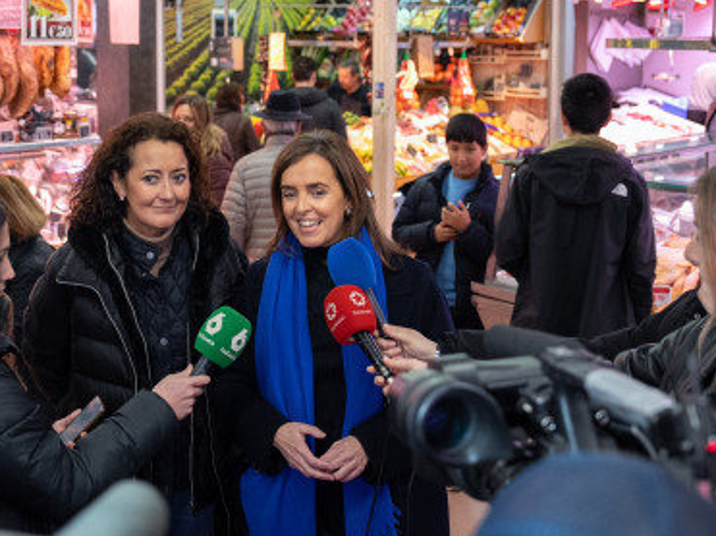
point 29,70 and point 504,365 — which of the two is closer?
point 504,365

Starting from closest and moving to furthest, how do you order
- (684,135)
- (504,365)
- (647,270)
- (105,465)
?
(504,365) → (105,465) → (647,270) → (684,135)

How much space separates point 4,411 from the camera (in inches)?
81.1

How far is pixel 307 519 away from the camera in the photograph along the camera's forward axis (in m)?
2.91

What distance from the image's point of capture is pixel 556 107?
8420 millimetres

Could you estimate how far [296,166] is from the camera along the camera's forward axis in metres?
3.09

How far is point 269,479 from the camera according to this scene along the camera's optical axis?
2924 millimetres

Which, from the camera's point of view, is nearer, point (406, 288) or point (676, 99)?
point (406, 288)

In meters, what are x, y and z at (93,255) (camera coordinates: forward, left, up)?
(2.87, 0.65, 0.03)

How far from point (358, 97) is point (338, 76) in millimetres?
263

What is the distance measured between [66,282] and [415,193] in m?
2.99

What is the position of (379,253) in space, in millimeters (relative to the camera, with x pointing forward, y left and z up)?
(3047, -53, 37)

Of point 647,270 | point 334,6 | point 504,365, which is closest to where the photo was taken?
point 504,365

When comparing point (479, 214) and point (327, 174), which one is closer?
point (327, 174)

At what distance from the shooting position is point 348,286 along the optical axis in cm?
261

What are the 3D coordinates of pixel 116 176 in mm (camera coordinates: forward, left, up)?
(3056, 628, 239)

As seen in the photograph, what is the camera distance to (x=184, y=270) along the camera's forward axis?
3.01 metres

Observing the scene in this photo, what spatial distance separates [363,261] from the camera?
284cm

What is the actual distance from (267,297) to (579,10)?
591cm

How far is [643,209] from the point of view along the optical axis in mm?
4622

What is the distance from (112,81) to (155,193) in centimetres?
636

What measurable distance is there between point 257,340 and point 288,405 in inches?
7.3

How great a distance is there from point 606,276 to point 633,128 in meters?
1.96
